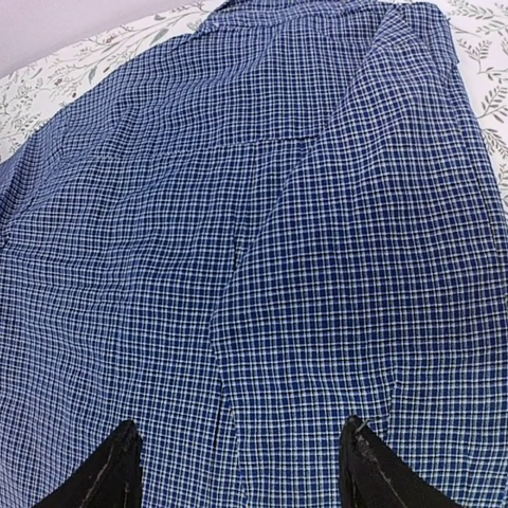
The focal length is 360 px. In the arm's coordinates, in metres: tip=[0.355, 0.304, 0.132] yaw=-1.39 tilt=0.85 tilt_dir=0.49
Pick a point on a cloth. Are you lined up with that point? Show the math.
Cloth: at (246, 249)
Going straight down, the gripper lands at: (304, 406)
Gap right in the image ≈ -0.034 m
Gap up in the image ≈ 0.104 m
Image right, in the arm's axes = (cos(yaw), sin(yaw)) = (cos(-1.39), sin(-1.39)) = (0.180, -0.984)
Image up, in the arm's axes = (-sin(yaw), cos(yaw)) = (0.984, 0.180)
Move = gap right × image right + gap up × image up = -0.034 × (0.180, -0.984) + 0.104 × (0.984, 0.180) = (0.096, 0.052) m
Target = tip + move = (0.355, 0.304) + (0.096, 0.052) = (0.451, 0.356) m
Length of the move = √(0.096² + 0.052²) = 0.109 m
Lined up (within 0.02 m)? 0.109 ≥ 0.02, so no
